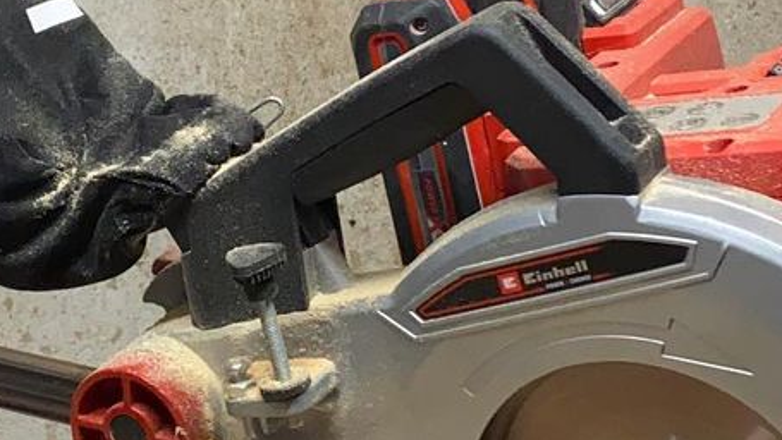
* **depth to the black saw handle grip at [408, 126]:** 33.8 in.
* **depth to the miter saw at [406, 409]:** 34.6 in.
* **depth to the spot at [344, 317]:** 34.8 in.
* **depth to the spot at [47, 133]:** 36.7 in.
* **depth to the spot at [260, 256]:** 35.0 in.
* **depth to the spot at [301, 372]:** 34.9 in.
